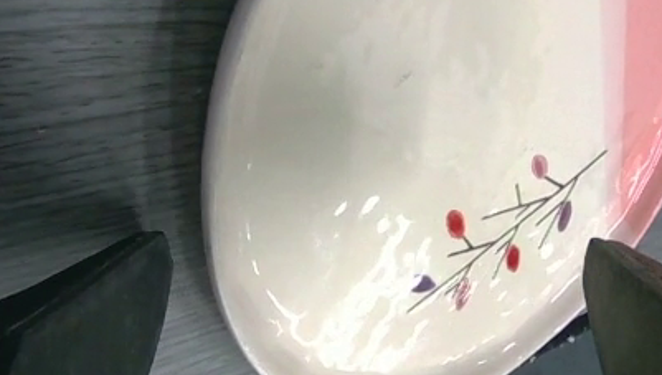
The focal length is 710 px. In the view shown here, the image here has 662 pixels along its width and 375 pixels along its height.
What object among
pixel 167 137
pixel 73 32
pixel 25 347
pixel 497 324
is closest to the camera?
pixel 25 347

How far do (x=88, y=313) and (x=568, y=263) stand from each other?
19.8cm

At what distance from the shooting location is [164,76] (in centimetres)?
14.3

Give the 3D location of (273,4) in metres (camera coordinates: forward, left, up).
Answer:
(0.136, 0.011, 0.035)

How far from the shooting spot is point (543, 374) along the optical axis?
30.9 centimetres

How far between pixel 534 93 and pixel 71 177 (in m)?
0.131

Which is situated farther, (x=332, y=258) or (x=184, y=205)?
(x=332, y=258)

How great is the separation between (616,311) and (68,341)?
0.090m

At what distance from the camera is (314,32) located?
0.149 metres

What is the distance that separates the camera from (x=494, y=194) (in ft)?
0.709

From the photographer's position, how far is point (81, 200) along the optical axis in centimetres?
14.4

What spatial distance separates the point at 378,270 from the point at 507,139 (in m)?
0.055

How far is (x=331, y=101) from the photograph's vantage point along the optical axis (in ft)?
0.533

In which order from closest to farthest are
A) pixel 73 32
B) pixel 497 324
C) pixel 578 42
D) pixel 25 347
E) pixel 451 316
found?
1. pixel 25 347
2. pixel 73 32
3. pixel 578 42
4. pixel 451 316
5. pixel 497 324

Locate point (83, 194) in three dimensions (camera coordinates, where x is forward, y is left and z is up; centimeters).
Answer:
(14.4, 4.8, -0.1)

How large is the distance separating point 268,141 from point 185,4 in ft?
0.113

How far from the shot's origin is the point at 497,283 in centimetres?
24.0

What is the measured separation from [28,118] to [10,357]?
5.4cm

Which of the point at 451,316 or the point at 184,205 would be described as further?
the point at 451,316

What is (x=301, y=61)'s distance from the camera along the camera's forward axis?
0.495ft

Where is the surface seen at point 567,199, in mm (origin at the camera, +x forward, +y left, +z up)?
(244, -83, -4)

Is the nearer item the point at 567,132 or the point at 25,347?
the point at 25,347

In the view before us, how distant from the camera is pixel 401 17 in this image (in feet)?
0.536
